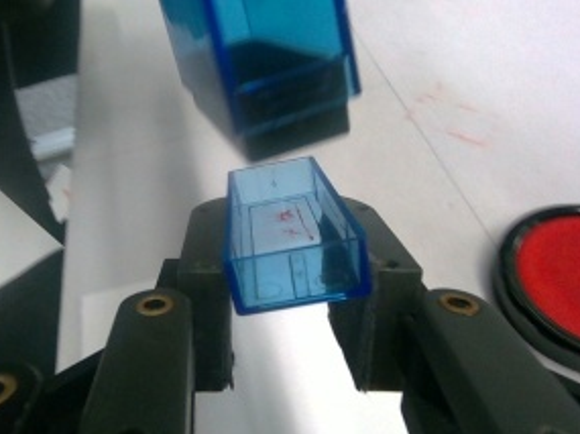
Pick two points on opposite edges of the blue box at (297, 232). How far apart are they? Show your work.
Physical size ≈ 2.4 cm
Endpoints: (227, 243), (358, 223)
Size in pixels = √((358 − 227)² + (243 − 223)²) = 133 px
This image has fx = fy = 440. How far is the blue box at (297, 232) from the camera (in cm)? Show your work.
Distance = focal length × physical size / size in pixels = 440 × 2.4 / 133 = 7.9 cm
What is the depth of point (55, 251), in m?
0.27
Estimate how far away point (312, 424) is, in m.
0.16
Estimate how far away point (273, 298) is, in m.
0.08
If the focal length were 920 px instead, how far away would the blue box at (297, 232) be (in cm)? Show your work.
Distance = focal length × physical size / size in pixels = 920 × 2.4 / 133 = 16.6 cm
